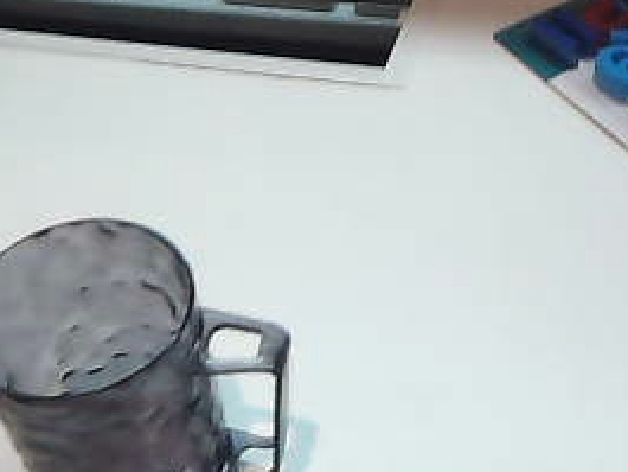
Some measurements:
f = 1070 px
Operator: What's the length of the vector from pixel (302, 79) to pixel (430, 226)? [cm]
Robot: 12.6 cm.
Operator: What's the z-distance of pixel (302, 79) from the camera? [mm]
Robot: 564 mm.
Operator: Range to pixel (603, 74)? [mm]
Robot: 528 mm.
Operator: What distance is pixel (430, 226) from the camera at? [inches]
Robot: 19.0 in.
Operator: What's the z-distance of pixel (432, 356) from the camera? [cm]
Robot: 43.1 cm.
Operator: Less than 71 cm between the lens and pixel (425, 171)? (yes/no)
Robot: Yes.
